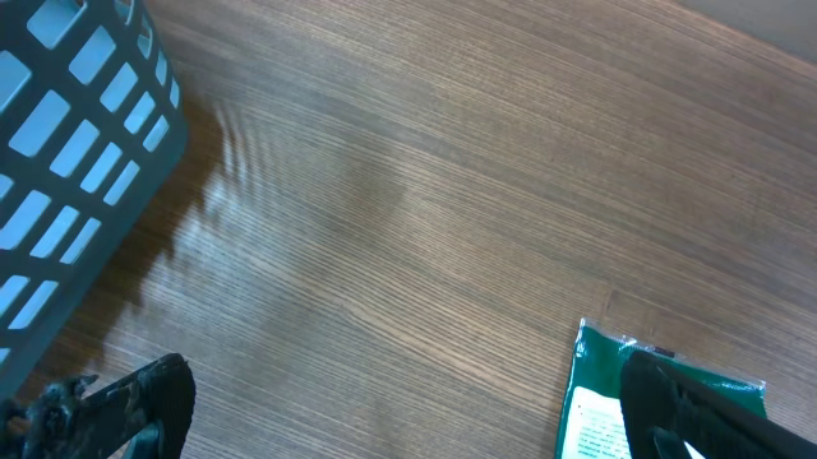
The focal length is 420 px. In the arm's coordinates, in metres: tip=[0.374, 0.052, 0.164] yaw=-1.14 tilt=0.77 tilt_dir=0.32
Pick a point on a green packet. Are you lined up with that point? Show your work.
Green packet: pixel (591, 439)
Going straight down, the gripper lands at: (379, 366)
Error right in the image ~ 0.134 m
Error up in the image ~ -0.044 m
Image right, in the arm's axes = (cos(yaw), sin(yaw)) = (cos(-1.14), sin(-1.14)) = (0.418, -0.909)
Image up, in the arm's axes = (-sin(yaw), cos(yaw)) = (0.909, 0.418)
Move = error right * image right + error up * image up = 0.134 * (0.418, -0.909) + (-0.044) * (0.909, 0.418) = (0.016, -0.140) m
New position = tip + move = (0.374, 0.052) + (0.016, -0.140) = (0.390, -0.088) m
Distance to move = sqrt(0.016**2 + (-0.140)**2) = 0.141 m
Lined up (within 0.02 m)? 0.141 >= 0.02, so no
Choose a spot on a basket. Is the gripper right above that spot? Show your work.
Basket: pixel (92, 121)
Going straight down, the gripper lands at: (379, 366)
Error right in the image ~ -0.135 m
Error up in the image ~ 0.105 m
Image right, in the arm's axes = (cos(yaw), sin(yaw)) = (cos(-1.14), sin(-1.14)) = (0.418, -0.909)
Image up, in the arm's axes = (-sin(yaw), cos(yaw)) = (0.909, 0.418)
Move = error right * image right + error up * image up = -0.135 * (0.418, -0.909) + 0.105 * (0.909, 0.418) = (0.039, 0.167) m
New position = tip + move = (0.374, 0.052) + (0.039, 0.167) = (0.413, 0.219) m
Distance to move = sqrt(0.039**2 + 0.167**2) = 0.171 m
Lined up (within 0.02 m)? 0.171 >= 0.02, so no
